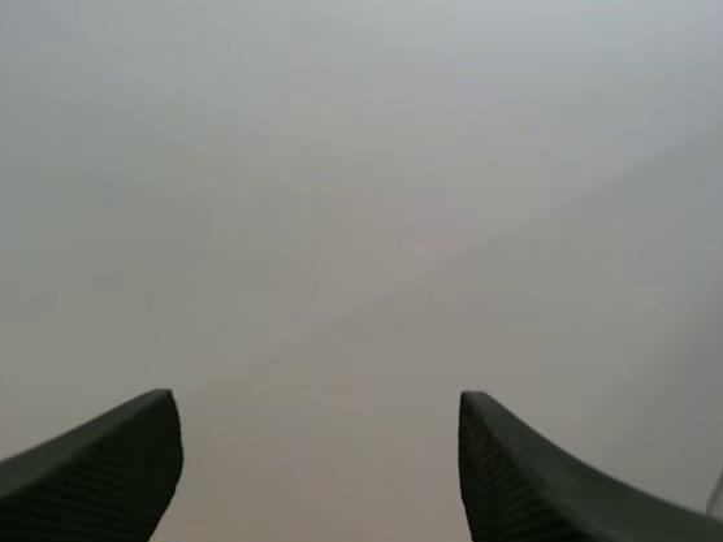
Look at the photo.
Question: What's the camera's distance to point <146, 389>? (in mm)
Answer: Looks like 495 mm.

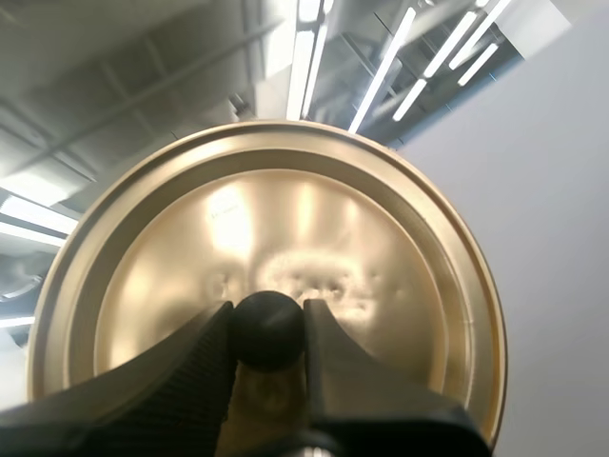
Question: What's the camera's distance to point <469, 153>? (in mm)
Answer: Looks like 447 mm.

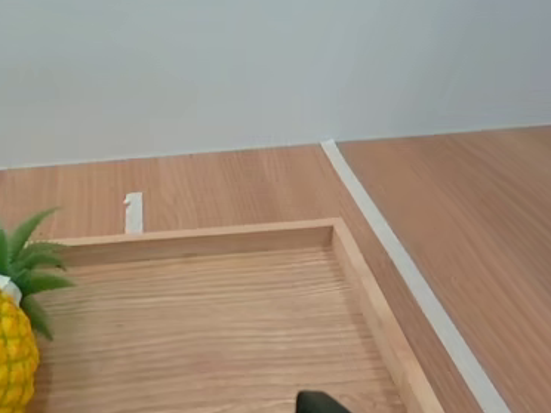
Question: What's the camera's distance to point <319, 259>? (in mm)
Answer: Looks like 348 mm.

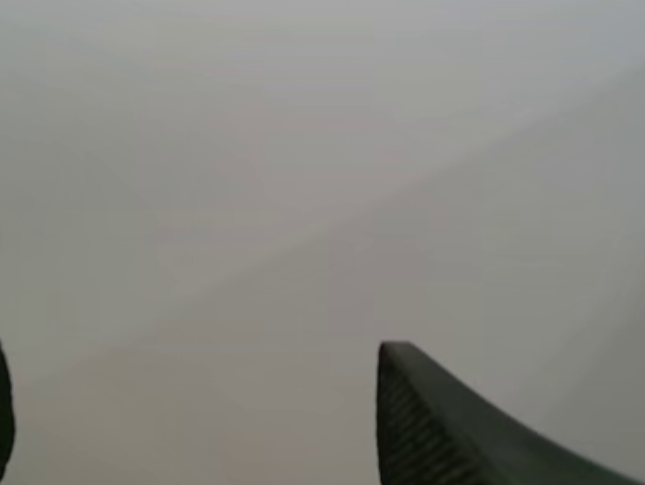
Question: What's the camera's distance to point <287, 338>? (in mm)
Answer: Looks like 487 mm.

